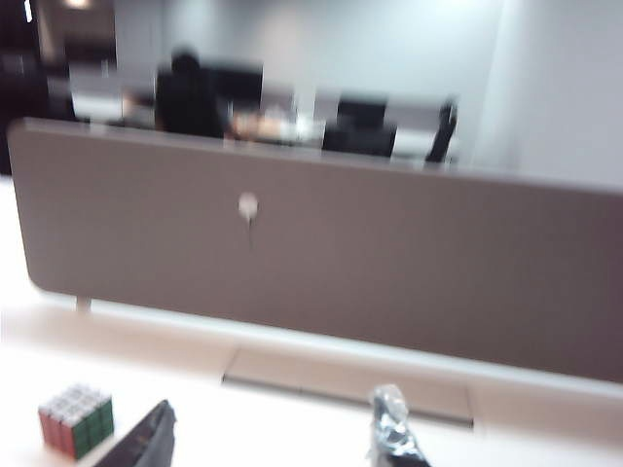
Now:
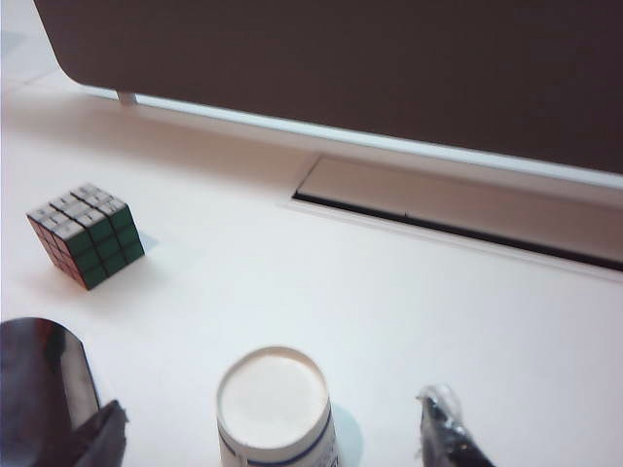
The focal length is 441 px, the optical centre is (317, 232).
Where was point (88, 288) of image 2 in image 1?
[76, 462]
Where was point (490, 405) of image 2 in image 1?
out of view
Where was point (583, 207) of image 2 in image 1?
[411, 376]
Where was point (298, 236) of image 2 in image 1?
[228, 410]
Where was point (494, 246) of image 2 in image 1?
[357, 407]
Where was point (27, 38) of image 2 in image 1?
out of view
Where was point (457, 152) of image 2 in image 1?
[333, 339]
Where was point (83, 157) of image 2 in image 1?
[52, 357]
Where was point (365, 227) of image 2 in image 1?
[274, 399]
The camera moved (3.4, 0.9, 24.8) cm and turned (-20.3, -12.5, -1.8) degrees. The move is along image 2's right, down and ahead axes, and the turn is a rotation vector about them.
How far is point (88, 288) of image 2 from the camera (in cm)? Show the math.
Match in image 1: (76, 462)
Lens distortion: small
Without the rotation = (76, 462) rotated by (20.3, 12.5, 1.8) degrees = (203, 272)
Shift in x = 203 - 88 = 115 px
Pixels from centre = 203 - 317 = -114 px
Depth = (focal length * move right - pixels from centre * move ahead) / shift = (441 * 3.4 - (-114) * 24.8) / 115 = (1499.4 - (-2827.2)) / 115 = 4326.6 / 115 = 37.6 cm
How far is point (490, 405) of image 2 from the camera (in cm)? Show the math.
Match in image 1: out of view, so can't triangulate
Depth by eye ~ 29.1 cm
